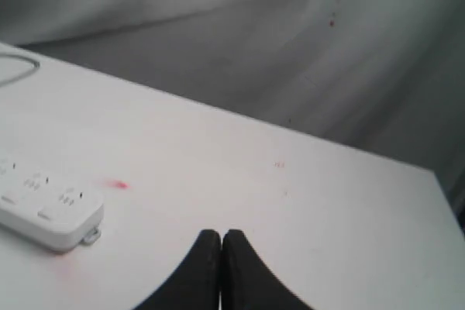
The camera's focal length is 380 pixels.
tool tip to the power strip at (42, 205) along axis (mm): 241
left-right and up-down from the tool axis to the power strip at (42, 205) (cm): 17 to the left / 9 down
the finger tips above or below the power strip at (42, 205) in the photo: below
